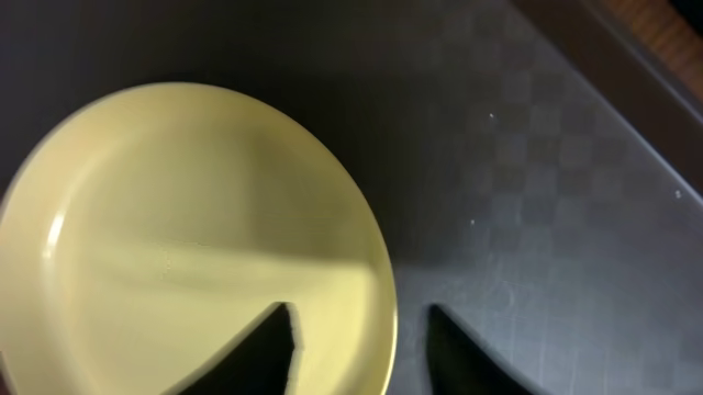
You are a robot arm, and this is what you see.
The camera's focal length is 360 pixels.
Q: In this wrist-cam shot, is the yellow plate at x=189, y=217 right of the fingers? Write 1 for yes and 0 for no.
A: 0
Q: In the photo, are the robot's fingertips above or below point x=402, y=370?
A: The robot's fingertips appear above point x=402, y=370 in the photo.
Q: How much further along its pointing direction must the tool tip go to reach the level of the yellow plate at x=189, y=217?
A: About 7.9 cm along the axis.
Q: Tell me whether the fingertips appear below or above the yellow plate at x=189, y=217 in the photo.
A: The fingertips appear below the yellow plate at x=189, y=217 in the photo.
